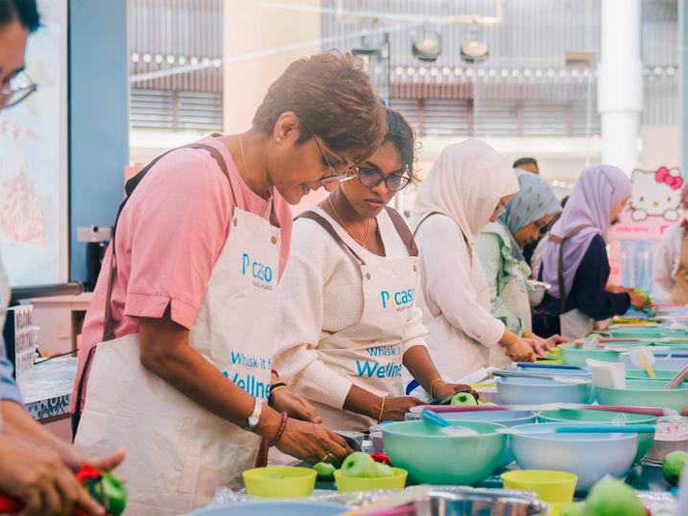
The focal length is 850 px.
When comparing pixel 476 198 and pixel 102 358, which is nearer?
pixel 102 358

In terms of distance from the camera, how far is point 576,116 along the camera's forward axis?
35.8 ft

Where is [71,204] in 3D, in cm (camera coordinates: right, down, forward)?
(-158, -31, 487)

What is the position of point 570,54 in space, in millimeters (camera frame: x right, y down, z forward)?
(2734, -2455, 10248)

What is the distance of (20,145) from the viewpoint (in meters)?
4.15

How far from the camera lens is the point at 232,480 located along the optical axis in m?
1.68

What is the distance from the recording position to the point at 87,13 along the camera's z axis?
4.90 meters

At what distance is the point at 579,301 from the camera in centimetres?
430

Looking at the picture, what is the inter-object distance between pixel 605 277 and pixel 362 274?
92.3 inches

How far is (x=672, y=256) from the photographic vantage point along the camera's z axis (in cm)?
651

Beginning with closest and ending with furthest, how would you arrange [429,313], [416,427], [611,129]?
[416,427], [429,313], [611,129]

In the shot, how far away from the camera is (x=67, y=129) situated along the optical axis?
4784 millimetres

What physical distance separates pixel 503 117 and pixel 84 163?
25.5 feet

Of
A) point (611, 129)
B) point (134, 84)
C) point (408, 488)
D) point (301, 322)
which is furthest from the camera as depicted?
point (134, 84)

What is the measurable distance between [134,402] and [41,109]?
3243mm

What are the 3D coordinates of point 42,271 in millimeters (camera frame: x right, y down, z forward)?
(-1620, 70, 4510)

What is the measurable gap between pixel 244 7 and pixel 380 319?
16.7 feet

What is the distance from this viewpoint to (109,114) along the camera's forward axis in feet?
16.6

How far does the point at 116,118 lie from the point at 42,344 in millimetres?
1495

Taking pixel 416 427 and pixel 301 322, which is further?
pixel 301 322

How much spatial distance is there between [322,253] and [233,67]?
15.5 ft

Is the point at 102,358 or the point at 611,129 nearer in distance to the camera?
the point at 102,358

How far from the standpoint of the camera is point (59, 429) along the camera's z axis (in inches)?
111
